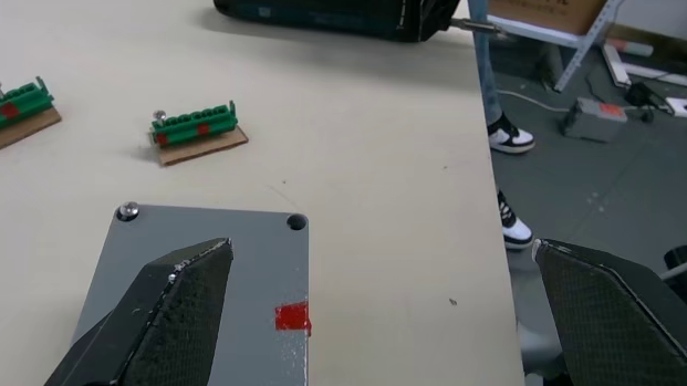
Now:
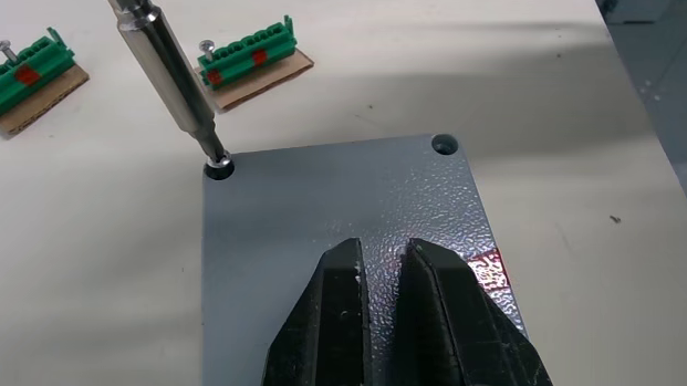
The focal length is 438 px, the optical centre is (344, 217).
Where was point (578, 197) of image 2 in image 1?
[429, 280]
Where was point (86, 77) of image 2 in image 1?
[59, 119]
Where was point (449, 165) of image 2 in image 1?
[293, 237]
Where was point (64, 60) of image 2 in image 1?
[44, 103]
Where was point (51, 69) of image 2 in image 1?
[31, 108]
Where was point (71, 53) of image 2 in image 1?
[51, 98]
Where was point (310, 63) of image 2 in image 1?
[245, 139]
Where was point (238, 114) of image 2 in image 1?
[176, 170]
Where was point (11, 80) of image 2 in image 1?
out of view
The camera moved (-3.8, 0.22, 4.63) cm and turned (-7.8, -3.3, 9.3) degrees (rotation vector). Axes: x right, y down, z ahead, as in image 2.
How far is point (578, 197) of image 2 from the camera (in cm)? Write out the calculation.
In image 1: (429, 280)
Lens distortion: small
Without the rotation = (429, 280) rotated by (7.8, 3.3, -9.3) degrees = (459, 204)
Shift in x = 459 - 578 = -119 px
Pixels from centre = 459 - 344 = 115 px
Depth = (focal length * move right - pixels from centre * move ahead) / shift = (438 * (-3.8) - 115 * 4.63) / (-119) = (-1664.4 - 532.45) / (-119) = -2196.85 / (-119) = 18.5 cm
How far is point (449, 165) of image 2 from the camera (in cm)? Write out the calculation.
In image 1: (293, 237)
Lens distortion: small
Without the rotation = (293, 237) rotated by (7.8, 3.3, -9.3) degrees = (317, 183)
Shift in x = 317 - 449 = -132 px
Pixels from centre = 317 - 344 = -27 px
Depth = (focal length * move right - pixels from centre * move ahead) / shift = (438 * (-3.8) - (-27) * 4.63) / (-132) = (-1664.4 - (-125.01)) / (-132) = -1539.39 / (-132) = 11.7 cm
